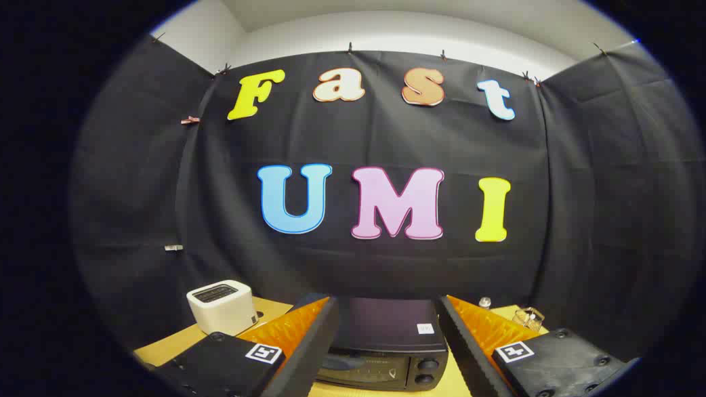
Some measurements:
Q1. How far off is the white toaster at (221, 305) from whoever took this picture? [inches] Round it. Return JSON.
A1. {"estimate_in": 18}

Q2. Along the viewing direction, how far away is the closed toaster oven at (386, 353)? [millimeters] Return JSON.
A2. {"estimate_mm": 265}

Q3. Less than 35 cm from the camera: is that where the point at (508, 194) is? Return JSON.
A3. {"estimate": false}

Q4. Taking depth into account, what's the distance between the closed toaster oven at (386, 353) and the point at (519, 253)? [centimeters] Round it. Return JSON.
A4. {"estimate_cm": 88}

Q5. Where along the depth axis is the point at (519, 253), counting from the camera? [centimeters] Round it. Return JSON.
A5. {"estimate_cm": 78}

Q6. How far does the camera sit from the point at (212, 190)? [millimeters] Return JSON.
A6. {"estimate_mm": 931}

